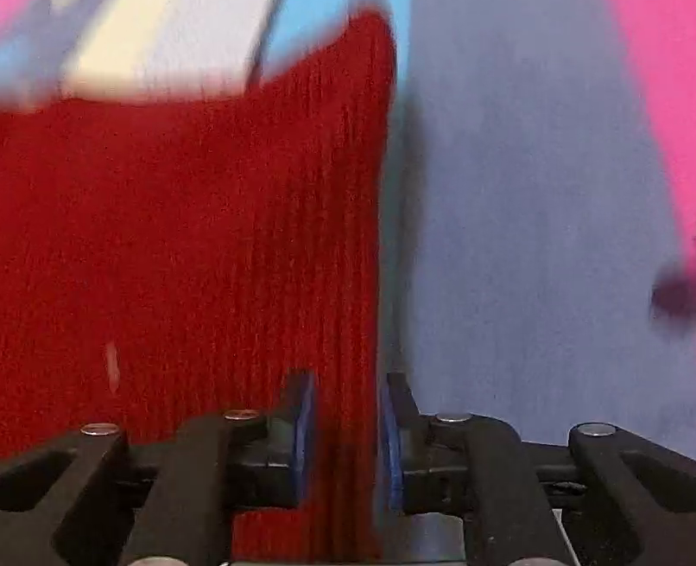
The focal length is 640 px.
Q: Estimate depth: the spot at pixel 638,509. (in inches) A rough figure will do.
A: About 3 inches.
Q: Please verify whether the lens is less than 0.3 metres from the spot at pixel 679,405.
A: Yes.
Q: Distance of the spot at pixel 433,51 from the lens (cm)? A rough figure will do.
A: About 34 centimetres.
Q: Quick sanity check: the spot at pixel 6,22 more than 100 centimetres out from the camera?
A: No.
